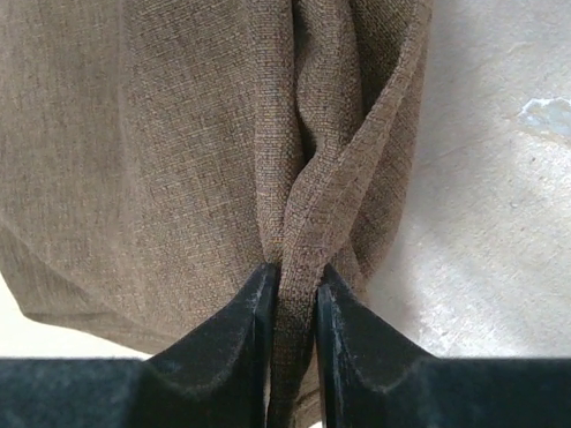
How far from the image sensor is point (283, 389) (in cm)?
12.0

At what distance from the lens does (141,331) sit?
0.709 feet

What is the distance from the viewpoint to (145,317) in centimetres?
19.9

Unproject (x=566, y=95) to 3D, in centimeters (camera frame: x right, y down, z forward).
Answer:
(8.9, -3.7, 15.4)

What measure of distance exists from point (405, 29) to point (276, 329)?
9.3cm

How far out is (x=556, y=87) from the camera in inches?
6.11

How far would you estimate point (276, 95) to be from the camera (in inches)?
5.54

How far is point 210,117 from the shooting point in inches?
6.57

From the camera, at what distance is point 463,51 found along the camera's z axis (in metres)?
0.165

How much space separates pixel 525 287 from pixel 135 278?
14.3 cm

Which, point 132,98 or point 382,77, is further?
point 132,98

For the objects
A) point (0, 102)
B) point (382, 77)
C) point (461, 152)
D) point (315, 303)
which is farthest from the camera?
point (0, 102)

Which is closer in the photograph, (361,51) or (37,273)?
(361,51)

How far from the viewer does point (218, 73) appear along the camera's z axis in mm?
165

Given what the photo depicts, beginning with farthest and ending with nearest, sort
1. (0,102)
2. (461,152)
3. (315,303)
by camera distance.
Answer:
1. (0,102)
2. (461,152)
3. (315,303)

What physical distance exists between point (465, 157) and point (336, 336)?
106mm

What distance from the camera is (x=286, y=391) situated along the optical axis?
120 mm

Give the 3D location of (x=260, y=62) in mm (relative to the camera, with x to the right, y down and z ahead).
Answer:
(-7, -43, 142)

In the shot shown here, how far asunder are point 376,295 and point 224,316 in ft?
0.357

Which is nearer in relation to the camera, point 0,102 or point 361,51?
point 361,51

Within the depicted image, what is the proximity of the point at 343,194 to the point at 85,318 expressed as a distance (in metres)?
0.155

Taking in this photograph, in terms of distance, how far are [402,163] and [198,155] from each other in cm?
6.7

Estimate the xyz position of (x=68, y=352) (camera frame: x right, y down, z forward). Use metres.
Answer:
(-0.125, 0.080, 0.290)
